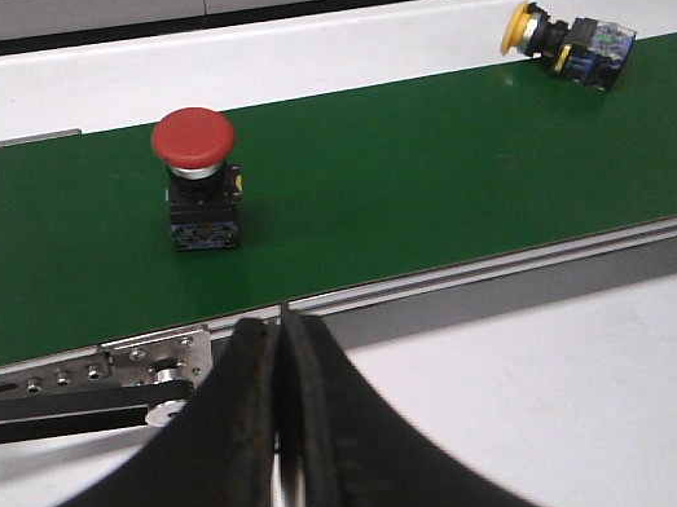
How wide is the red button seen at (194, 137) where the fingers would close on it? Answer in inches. Approximately 1.4 inches.
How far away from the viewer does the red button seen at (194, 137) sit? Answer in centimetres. Maybe 28.1 centimetres.
